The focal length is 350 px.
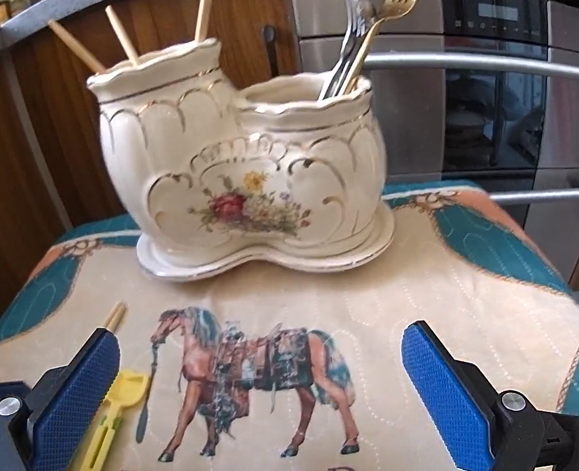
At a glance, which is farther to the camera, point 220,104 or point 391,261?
point 391,261

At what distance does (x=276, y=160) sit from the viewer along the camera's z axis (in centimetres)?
18.1

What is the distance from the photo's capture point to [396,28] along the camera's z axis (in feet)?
1.306

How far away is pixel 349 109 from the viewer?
172 mm

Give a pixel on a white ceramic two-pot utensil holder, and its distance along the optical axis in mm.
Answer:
[244,172], 190 mm

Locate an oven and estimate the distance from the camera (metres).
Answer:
[491,93], 0.436 metres

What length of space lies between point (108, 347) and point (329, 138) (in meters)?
0.138

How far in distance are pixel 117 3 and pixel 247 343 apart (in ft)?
1.571

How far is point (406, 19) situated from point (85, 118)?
50.4 cm

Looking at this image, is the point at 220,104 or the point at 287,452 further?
the point at 220,104

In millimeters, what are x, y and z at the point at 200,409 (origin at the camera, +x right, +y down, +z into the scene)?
(-44, 90, 163)

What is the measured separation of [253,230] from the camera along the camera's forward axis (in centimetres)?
21.9

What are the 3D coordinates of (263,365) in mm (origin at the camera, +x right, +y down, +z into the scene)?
(-13, 71, 184)

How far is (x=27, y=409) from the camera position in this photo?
0.059 meters

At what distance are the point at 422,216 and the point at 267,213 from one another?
0.140 meters

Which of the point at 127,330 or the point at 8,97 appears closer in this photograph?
the point at 127,330

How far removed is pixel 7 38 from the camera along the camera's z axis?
0.361m

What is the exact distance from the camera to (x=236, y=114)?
185 mm

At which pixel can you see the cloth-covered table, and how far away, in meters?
[491,287], 0.202 meters

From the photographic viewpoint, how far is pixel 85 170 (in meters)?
0.533
